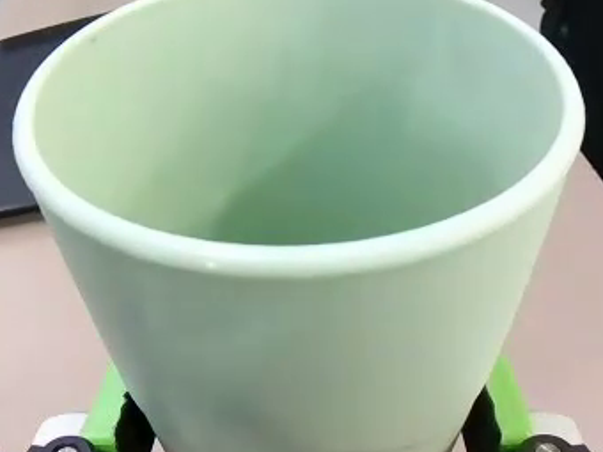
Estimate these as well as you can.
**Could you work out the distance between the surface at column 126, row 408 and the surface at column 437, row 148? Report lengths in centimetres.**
Approximately 8 cm.

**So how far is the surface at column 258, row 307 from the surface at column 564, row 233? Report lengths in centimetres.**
Looks like 32 cm.

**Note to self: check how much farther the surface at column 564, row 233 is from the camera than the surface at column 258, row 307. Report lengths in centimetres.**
Roughly 28 cm.

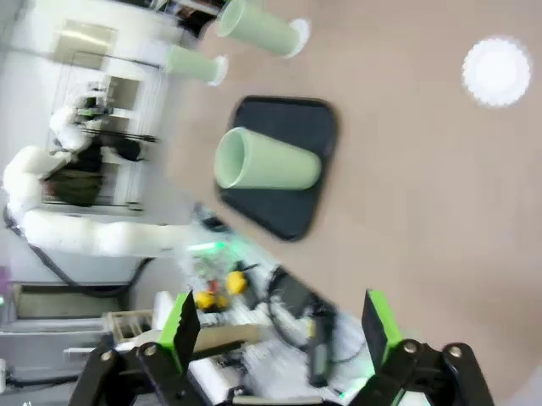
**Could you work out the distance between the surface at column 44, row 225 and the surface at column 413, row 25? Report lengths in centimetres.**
Approximately 98 cm.

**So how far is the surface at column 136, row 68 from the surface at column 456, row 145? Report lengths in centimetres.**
Looks like 431 cm.

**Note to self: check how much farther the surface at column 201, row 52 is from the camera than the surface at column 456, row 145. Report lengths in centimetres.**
Roughly 63 cm.

